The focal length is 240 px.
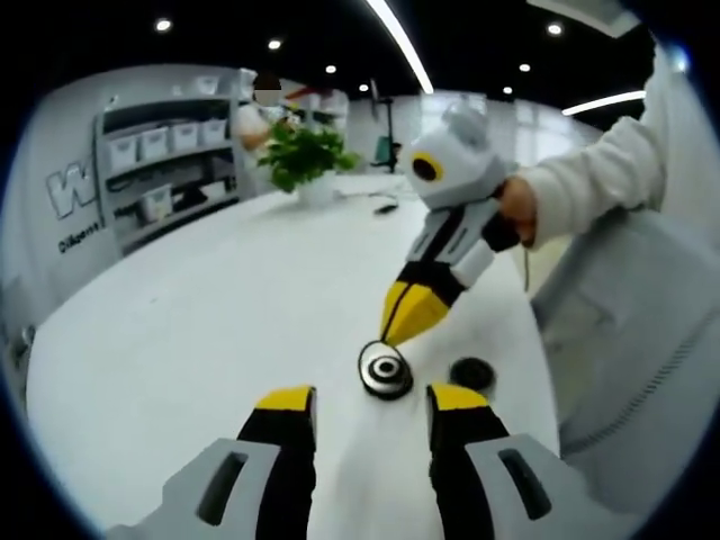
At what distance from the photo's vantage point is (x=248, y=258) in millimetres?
445

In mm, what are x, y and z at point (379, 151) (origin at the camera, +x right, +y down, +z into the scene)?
(110, -1080, 1876)

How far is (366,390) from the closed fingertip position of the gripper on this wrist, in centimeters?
8.1

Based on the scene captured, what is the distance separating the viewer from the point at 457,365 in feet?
0.61

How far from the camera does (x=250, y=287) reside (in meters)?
0.34

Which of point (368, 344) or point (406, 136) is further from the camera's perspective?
point (406, 136)

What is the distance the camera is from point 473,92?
11.283ft

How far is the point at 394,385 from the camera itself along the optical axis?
6.80 inches

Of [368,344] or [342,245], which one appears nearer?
[368,344]

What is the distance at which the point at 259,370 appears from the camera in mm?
204

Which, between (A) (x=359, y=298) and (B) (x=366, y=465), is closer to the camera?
(B) (x=366, y=465)

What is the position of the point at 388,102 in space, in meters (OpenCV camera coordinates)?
(0.198, -1.581, 1.768)

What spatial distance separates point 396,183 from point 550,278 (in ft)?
3.62

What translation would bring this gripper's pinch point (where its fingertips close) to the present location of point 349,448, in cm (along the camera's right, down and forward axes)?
(-1.6, 6.6, 2.5)

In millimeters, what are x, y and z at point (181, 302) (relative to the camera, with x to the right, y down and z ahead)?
(-305, 43, 306)

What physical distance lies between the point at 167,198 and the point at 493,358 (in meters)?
2.45

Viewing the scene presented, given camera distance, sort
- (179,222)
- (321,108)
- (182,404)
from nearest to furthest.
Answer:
1. (182,404)
2. (179,222)
3. (321,108)

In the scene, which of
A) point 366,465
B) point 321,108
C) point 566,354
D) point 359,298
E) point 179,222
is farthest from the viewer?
point 321,108

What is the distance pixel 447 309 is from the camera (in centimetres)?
16.0

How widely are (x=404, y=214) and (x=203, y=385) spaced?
2.063 ft

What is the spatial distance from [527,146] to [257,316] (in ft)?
17.37

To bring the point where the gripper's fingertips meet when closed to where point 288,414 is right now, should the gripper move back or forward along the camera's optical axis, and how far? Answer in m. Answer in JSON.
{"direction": "back", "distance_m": 0.038}

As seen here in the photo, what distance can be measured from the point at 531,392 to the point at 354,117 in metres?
5.34

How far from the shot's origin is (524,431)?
0.425ft

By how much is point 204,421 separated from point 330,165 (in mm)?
771

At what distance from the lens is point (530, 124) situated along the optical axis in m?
3.23

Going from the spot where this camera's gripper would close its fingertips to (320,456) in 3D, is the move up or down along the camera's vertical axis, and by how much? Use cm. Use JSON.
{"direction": "down", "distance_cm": 7.0}
